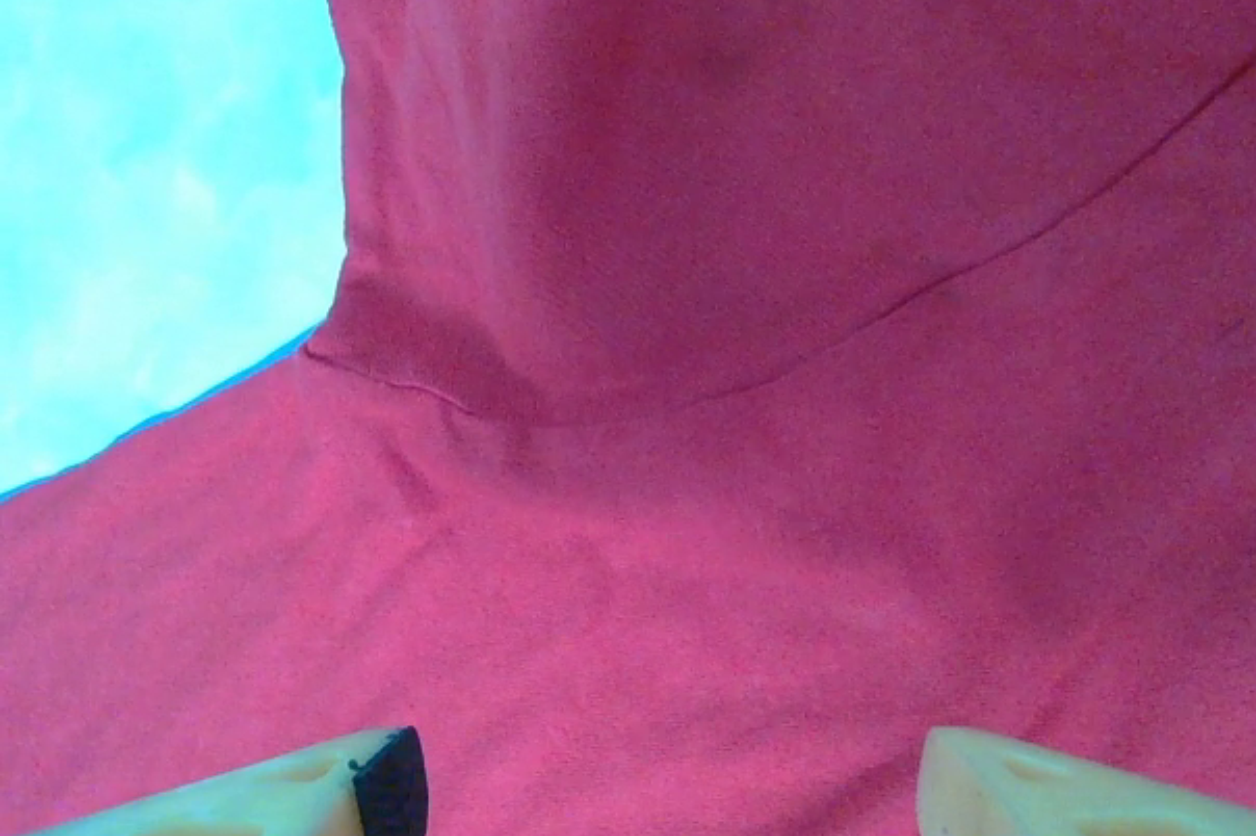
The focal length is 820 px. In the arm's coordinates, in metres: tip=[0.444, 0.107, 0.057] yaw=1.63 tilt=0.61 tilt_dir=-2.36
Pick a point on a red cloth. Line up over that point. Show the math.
Red cloth: pixel (816, 373)
Spot straight below the gripper: (784, 672)
Gap right in the image ≈ 0.006 m
Gap up in the image ≈ 0.049 m
Image right, in the arm's axes = (cos(yaw), sin(yaw)) = (cos(1.63), sin(1.63)) = (-0.059, 0.998)
Image up, in the arm's axes = (-sin(yaw), cos(yaw)) = (-0.998, -0.059)
Move = gap right × image right + gap up × image up = 0.006 × (-0.059, 0.998) + 0.049 × (-0.998, -0.059) = (-0.049, 0.003) m
Goal = tip + move = (0.444, 0.107) + (-0.049, 0.003) = (0.395, 0.110) m
Length of the move = √((-0.049)² + 0.003²) = 0.049 m
Lined up before the move (within 0.02 m)? 0.049 ≥ 0.02, so no
